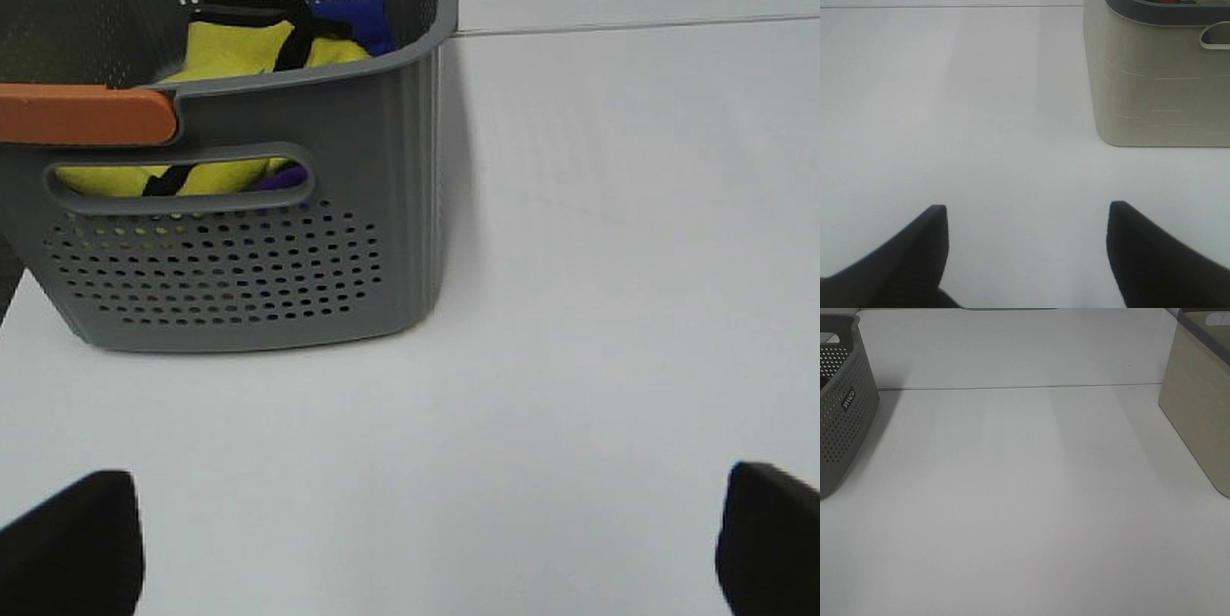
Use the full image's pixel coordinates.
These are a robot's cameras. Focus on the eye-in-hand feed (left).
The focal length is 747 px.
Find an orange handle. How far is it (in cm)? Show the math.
Pixel: (51, 115)
Edges: (59, 145), (61, 84)
Size in pixels = √((61 - 59)² + (145 - 84)²) = 61 px
Physical size ≈ 2.2 cm
Depth = focal length · physical size / size in pixels = 747 · 2.2 / 61 = 26.9 cm
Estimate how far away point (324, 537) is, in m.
0.348
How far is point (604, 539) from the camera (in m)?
0.340
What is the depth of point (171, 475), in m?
0.371
